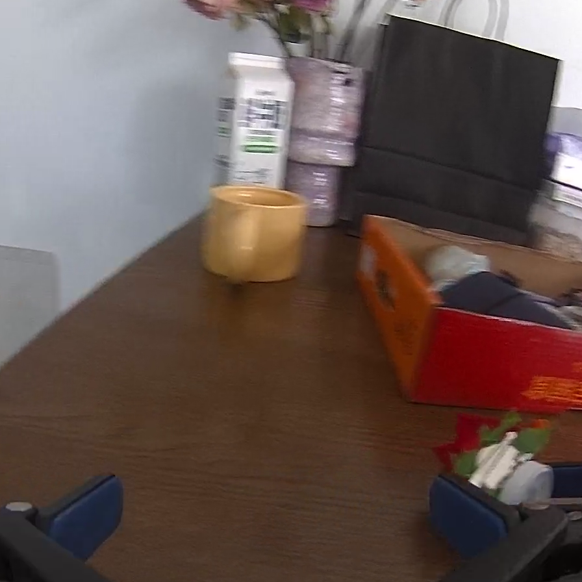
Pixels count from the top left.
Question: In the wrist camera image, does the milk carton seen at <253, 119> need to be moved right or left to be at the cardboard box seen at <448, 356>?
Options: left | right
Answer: right

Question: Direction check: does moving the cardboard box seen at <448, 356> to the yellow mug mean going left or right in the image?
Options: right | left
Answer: left

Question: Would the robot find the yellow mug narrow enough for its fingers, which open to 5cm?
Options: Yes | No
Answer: No

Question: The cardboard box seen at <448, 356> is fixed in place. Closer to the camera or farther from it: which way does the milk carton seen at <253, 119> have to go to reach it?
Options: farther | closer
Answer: closer

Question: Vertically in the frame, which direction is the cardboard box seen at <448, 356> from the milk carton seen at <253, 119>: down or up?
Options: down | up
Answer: down

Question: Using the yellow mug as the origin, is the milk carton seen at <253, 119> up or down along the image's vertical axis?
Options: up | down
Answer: up

